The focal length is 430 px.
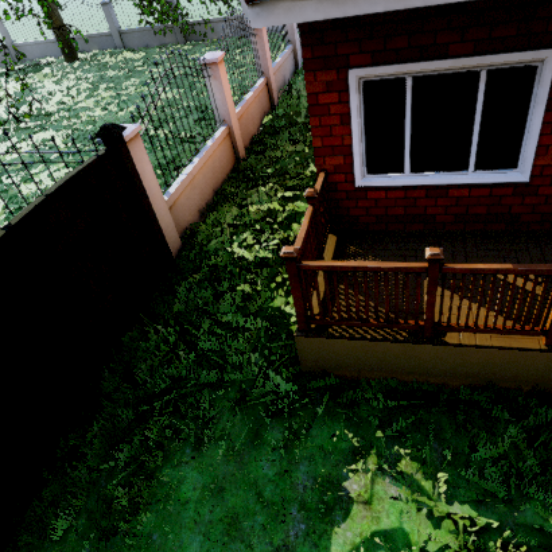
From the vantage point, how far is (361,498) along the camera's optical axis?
3.94m

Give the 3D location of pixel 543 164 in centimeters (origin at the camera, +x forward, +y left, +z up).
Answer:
(482, -304, 126)

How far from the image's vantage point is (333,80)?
4.81 metres

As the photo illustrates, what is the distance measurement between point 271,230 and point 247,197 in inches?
48.5

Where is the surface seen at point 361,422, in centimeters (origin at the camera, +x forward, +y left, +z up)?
(454, -92, -156)

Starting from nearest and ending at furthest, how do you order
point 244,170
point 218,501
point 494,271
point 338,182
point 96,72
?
point 494,271, point 218,501, point 338,182, point 244,170, point 96,72

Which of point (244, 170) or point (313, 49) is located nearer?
point (313, 49)

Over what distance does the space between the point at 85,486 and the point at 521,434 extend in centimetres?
449

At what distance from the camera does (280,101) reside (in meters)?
12.7

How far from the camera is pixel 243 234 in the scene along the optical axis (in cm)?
763

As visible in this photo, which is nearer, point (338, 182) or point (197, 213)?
point (338, 182)

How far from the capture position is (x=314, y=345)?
473 centimetres

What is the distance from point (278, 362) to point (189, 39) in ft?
71.6

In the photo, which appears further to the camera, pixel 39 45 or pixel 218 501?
pixel 39 45

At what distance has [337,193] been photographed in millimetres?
5703

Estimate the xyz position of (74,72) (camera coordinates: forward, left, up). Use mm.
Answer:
(20962, 9441, 9605)

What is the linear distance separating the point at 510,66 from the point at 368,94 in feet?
4.71

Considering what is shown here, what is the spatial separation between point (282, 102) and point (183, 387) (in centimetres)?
960

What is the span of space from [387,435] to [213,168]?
6351 millimetres

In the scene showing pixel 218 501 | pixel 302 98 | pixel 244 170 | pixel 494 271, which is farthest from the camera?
pixel 302 98

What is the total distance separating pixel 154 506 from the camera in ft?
14.0

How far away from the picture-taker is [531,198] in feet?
16.7

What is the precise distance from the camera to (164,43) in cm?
2282
